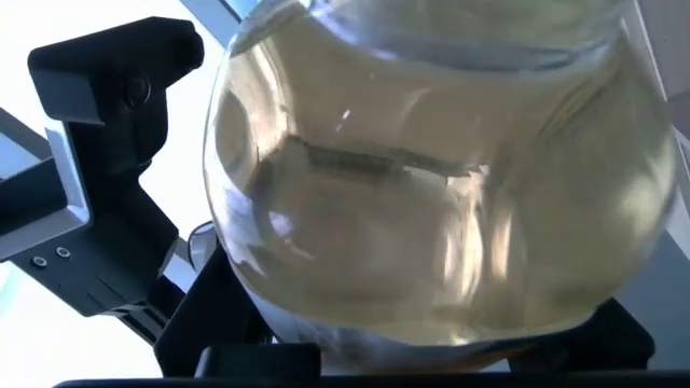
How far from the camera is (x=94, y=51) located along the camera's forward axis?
0.151 meters
